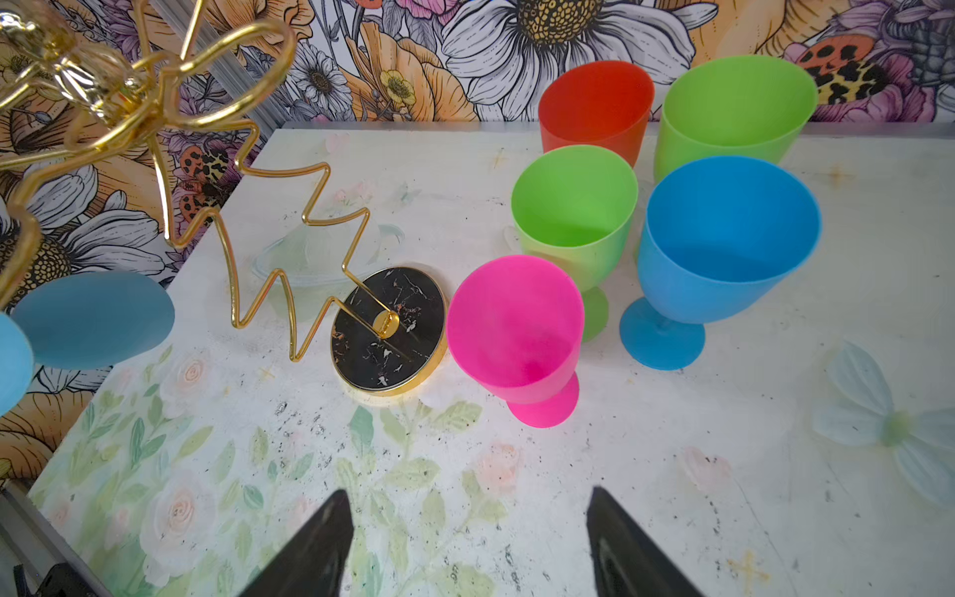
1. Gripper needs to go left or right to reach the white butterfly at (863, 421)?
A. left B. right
B.
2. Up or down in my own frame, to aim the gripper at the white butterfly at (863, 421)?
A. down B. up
A.
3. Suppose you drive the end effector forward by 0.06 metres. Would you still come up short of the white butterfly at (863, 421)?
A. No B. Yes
B.
